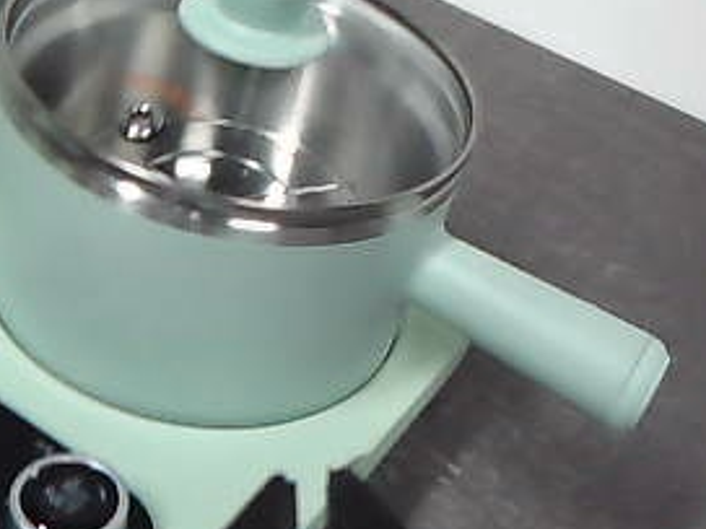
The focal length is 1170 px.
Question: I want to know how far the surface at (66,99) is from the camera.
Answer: 38.6 cm

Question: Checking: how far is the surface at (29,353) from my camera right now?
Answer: 37.7 cm

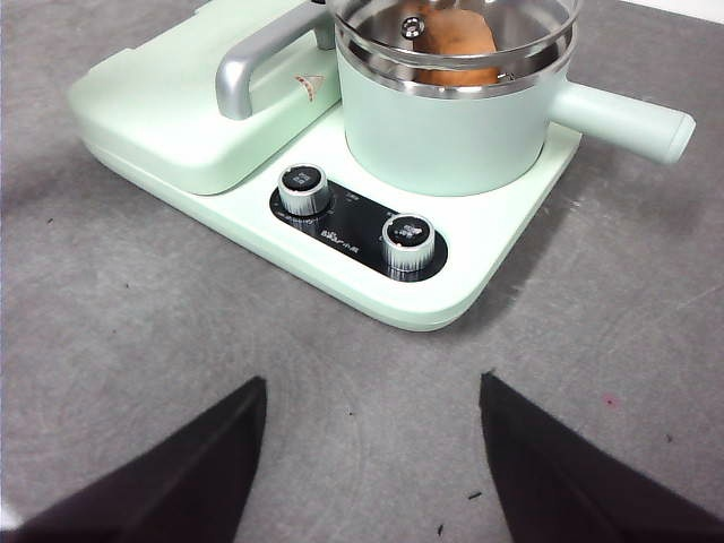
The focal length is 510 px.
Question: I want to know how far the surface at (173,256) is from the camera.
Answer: 40.1 cm

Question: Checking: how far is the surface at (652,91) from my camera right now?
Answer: 52.0 cm

